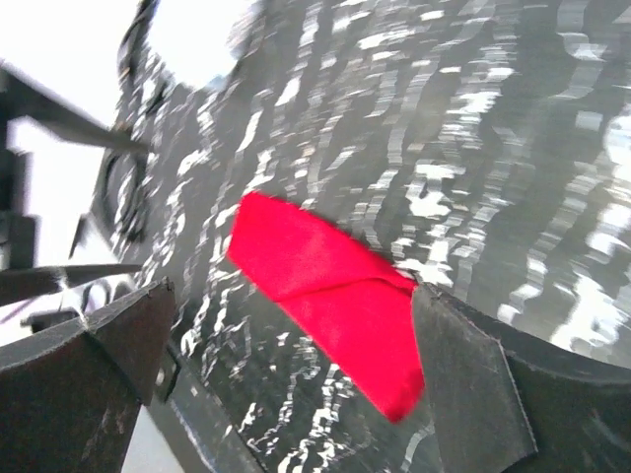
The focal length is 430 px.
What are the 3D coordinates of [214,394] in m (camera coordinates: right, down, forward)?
(-0.120, 0.187, 0.501)

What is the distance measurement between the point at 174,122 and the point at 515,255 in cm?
46.2

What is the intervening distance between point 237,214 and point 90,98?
413 mm

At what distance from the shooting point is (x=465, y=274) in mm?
306

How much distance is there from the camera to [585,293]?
257 mm

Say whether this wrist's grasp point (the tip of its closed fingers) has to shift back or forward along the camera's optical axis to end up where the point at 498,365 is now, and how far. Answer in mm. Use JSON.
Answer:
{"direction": "back", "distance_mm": 66}

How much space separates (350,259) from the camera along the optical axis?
13.41 inches

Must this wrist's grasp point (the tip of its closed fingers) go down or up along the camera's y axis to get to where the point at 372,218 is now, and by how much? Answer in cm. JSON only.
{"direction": "up", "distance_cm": 3.4}

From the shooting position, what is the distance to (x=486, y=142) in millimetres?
299

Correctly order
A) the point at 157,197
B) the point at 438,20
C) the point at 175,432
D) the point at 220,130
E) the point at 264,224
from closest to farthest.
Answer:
1. the point at 438,20
2. the point at 264,224
3. the point at 220,130
4. the point at 175,432
5. the point at 157,197

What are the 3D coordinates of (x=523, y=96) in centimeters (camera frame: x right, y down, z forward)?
(13.8, -9.3, 28.4)

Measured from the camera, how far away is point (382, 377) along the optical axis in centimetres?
32.5

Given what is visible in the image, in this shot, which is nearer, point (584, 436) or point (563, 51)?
point (584, 436)

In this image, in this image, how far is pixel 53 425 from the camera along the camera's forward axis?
3.08 inches

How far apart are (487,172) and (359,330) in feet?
0.50

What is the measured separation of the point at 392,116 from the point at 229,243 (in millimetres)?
211

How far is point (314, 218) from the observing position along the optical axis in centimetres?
38.3

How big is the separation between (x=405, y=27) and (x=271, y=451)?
0.41 meters

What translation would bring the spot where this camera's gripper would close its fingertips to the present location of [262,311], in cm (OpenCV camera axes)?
(-4.6, 6.0, 29.6)

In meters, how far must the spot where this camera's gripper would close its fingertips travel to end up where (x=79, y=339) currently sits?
0.07

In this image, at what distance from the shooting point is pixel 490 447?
8.6 cm

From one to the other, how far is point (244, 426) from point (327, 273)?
0.23 m

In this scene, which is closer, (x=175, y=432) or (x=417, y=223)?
(x=417, y=223)

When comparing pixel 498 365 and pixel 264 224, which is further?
pixel 264 224

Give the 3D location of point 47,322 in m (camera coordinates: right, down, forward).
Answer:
(-0.321, 0.104, 0.505)

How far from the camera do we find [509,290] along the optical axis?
0.938 feet

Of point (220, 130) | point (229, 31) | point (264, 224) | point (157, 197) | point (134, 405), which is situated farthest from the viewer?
point (157, 197)
